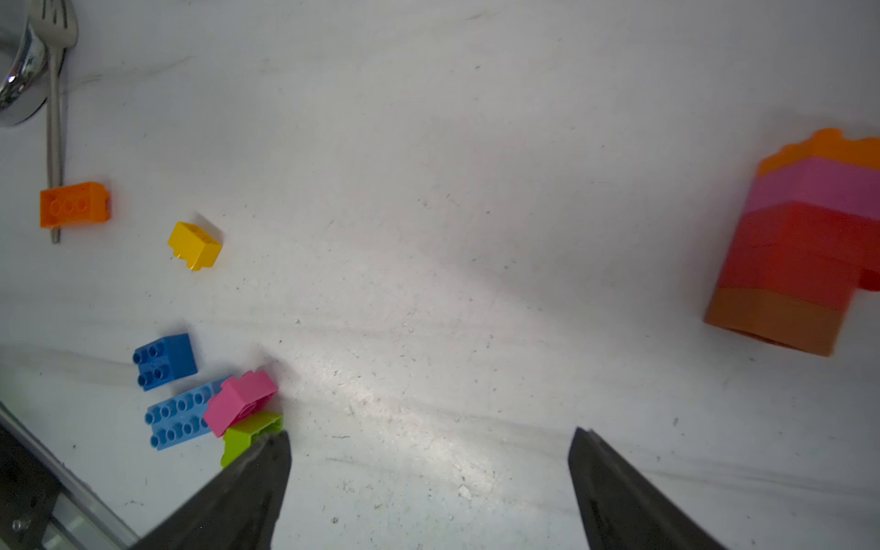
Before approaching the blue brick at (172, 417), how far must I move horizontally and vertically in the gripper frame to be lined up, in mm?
Left: 190 mm, then down: 101 mm.

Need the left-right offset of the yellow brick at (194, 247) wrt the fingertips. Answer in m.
Left: 0.177 m.

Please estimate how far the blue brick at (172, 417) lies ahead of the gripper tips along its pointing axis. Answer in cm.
9.5 cm.

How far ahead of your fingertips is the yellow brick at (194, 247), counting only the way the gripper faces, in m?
0.151 m.

